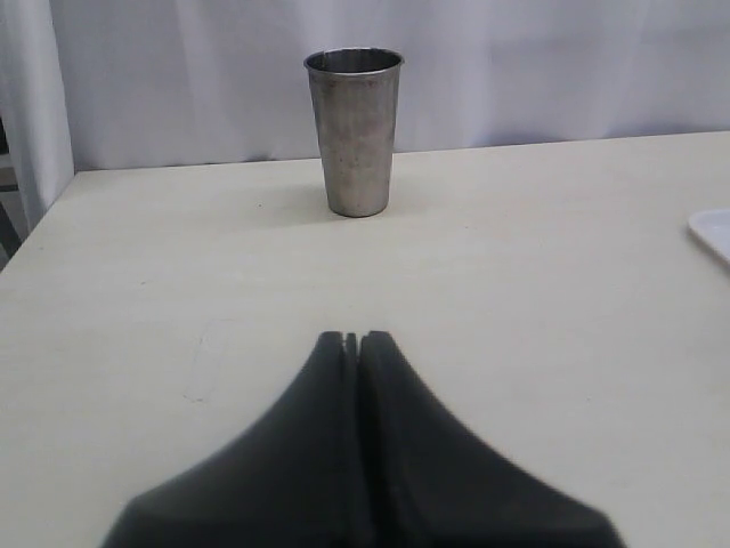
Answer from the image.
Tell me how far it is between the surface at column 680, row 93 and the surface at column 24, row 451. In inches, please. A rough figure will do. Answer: 30 inches
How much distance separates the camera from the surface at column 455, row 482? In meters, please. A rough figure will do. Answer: 0.06 meters
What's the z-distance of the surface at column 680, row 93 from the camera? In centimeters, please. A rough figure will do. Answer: 69 centimeters
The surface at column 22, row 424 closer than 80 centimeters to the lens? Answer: yes
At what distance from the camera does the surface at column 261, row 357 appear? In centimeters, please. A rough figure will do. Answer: 39 centimeters
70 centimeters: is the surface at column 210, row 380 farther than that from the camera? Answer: no
